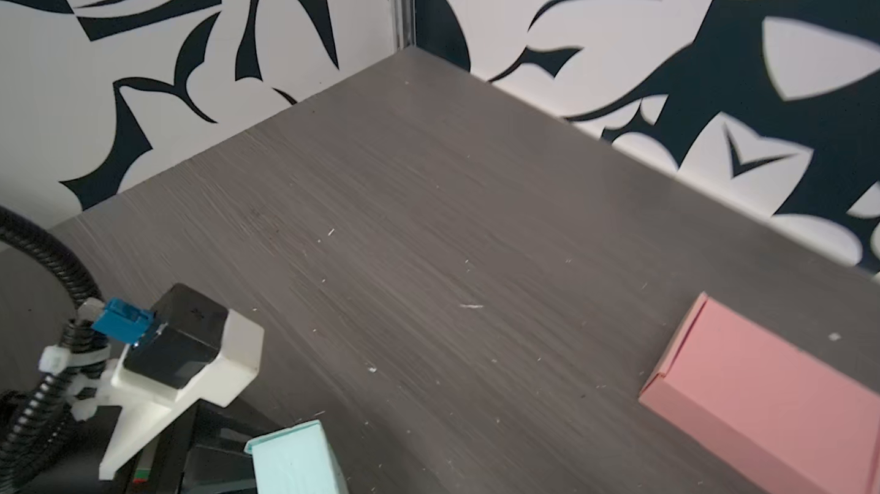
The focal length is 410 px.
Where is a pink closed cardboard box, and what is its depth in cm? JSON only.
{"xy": [769, 416], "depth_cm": 31.6}
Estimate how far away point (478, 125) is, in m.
0.634
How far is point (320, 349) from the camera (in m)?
0.398
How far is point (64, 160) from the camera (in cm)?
52.3
